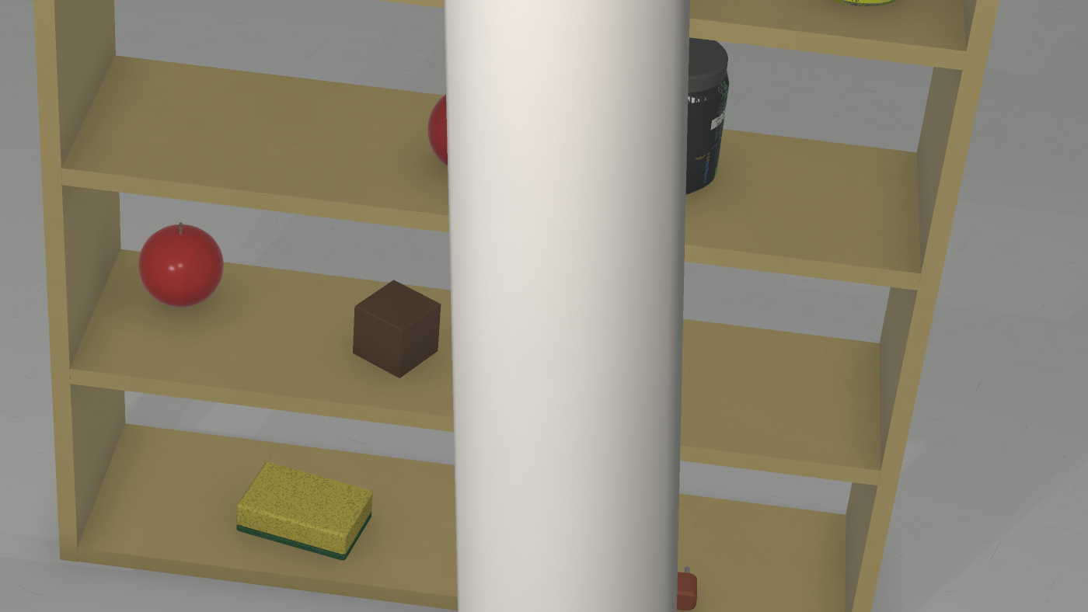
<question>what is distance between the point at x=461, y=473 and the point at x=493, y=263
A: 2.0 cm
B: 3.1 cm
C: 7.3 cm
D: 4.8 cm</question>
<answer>C</answer>
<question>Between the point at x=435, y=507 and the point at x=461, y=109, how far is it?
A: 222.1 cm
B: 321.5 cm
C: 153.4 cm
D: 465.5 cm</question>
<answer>C</answer>
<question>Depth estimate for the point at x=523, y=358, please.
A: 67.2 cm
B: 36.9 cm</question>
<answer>A</answer>
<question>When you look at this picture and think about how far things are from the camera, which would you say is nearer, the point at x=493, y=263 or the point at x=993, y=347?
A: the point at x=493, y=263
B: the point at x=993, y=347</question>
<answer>A</answer>
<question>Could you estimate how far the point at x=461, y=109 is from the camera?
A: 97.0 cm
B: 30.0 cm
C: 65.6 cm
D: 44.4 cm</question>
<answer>C</answer>
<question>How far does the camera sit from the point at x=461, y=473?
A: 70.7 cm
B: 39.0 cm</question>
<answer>A</answer>
